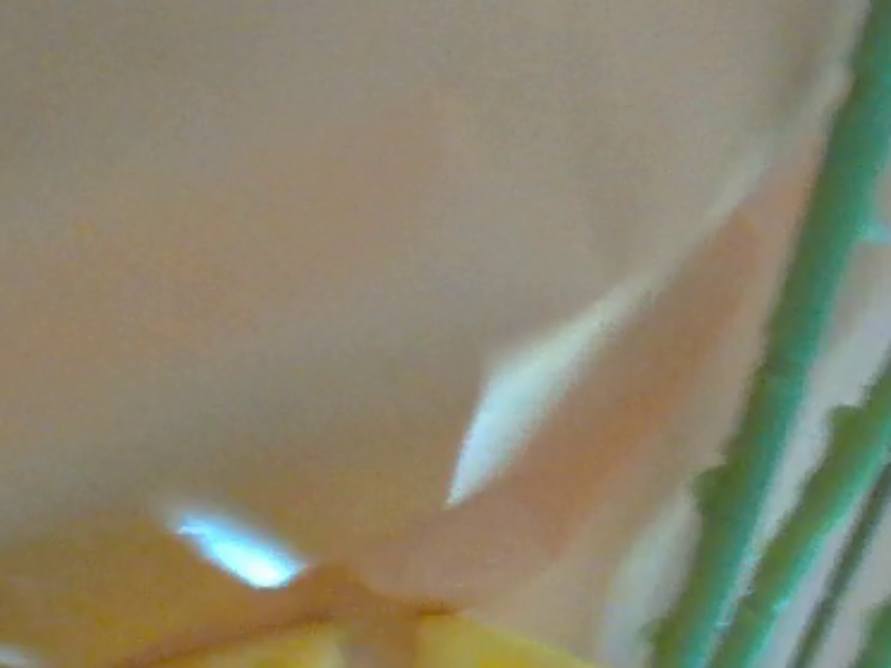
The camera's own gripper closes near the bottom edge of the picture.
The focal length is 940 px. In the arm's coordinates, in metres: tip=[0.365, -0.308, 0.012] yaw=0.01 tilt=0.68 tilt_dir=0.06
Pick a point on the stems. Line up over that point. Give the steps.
Stems: at (813, 276)
Spot straight below the gripper: (370, 663)
Gap right in the image: about 0.067 m
Gap up in the image: about 0.027 m
Image right, in the arm's axes = (cos(yaw), sin(yaw)) = (cos(0.01), sin(0.01)) = (1.000, 0.010)
Image up, in the arm's axes = (-sin(yaw), cos(yaw)) = (-0.010, 1.000)
Move = gap right * image right + gap up * image up = 0.067 * (1.000, 0.010) + 0.027 * (-0.010, 1.000) = (0.067, 0.028) m
New position = tip + move = (0.365, -0.308) + (0.067, 0.028) = (0.432, -0.280) m
Distance to move = sqrt(0.067^2 + 0.028^2) = 0.073 m
Already lined up (within 0.02 m)? 0.073 >= 0.02, so no
